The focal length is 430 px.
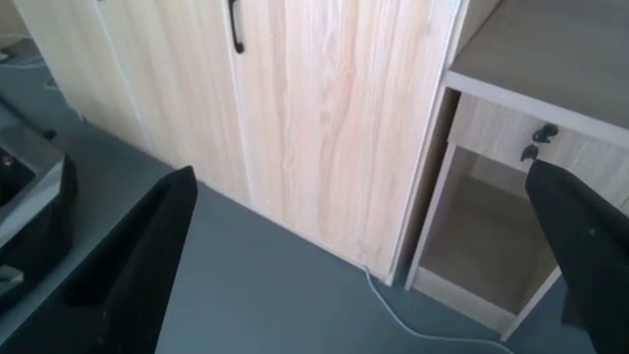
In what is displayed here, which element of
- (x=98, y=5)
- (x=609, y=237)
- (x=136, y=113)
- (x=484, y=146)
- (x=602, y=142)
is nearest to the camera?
(x=609, y=237)

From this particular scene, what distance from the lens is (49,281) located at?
112.2 centimetres

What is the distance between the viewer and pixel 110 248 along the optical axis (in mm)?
94

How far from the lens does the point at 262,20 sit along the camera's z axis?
0.799m

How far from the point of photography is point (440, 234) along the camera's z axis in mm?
1127

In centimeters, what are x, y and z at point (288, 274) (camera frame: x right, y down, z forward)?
(-7.1, 27.0, 116.6)

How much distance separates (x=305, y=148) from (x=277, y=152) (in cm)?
9.3

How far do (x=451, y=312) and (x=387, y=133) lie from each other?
1.866 ft

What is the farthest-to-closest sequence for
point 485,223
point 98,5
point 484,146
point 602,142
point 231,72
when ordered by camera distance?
point 485,223 > point 98,5 > point 231,72 > point 484,146 > point 602,142

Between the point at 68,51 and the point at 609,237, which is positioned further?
the point at 68,51

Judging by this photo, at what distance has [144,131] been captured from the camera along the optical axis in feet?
4.219

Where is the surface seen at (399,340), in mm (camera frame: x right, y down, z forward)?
(211, 410, 1052)

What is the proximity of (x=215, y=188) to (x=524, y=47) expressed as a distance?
88.7cm

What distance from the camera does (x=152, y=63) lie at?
1057mm

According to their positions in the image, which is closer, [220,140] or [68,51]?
[220,140]

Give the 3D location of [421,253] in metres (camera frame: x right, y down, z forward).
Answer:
(0.254, 0.185, 1.013)

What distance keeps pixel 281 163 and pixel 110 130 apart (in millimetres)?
711

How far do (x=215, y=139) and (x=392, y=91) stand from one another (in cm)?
53.8

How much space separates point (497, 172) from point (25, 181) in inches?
49.69

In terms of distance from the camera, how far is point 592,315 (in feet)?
0.318

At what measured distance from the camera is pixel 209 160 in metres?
1.193

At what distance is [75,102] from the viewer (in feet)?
4.650

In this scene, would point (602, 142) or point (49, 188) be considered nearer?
point (602, 142)
